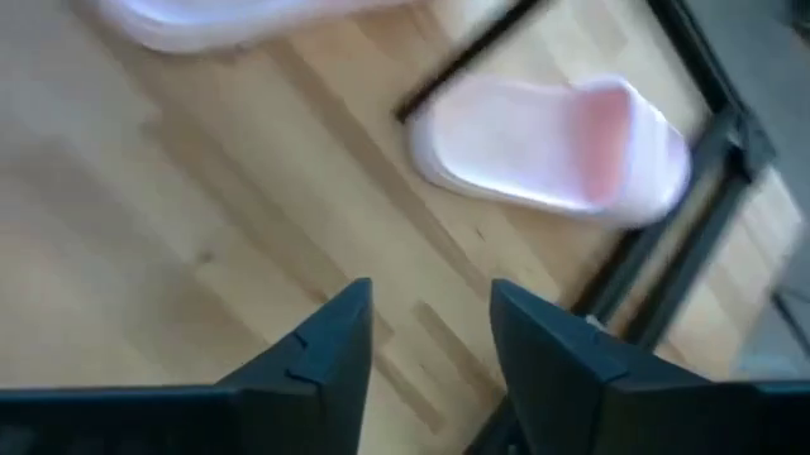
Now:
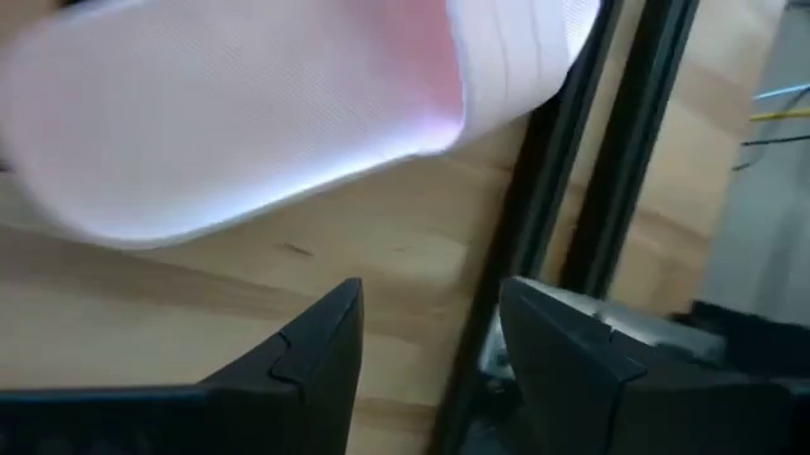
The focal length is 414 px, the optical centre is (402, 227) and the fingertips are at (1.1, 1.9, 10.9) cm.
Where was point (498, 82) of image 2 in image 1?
[635, 187]
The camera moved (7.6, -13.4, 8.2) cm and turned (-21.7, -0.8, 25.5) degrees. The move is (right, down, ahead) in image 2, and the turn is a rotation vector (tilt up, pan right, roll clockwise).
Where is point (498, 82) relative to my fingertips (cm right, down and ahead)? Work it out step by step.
Match in image 1: (635, 187)
Lens distortion: small
Corrected for the turn = (635, 187) rotated by (21.7, 0.8, -25.5) degrees = (598, -105)
Parallax in y = -105 − 82 = -187 px
Pixels from centre = -105 − 227 = -332 px
Depth = (focal length × move down − pixels from centre × move ahead) / parallax = (414 × (-13.4) − (-332) × 8.2) / (-187) = (-5547.6 − (-2722.4)) / (-187) = -2825.2 / (-187) = 15.1 cm
Right of the camera = (x − centre x) × depth / focal length = (498 − 402) × 15.1 / 414 = 3.5 cm
Down from the camera = (y − centre y) × depth / focal length = (82 − 227) × 15.1 / 414 = -5.3 cm
From the fingertips = (right, down, depth) − fingertips = (3.5, -5.3, 15.1) − (1.1, 1.9, 10.9) = (2.4, -7.2, 4.2) cm
Between the fingers? no
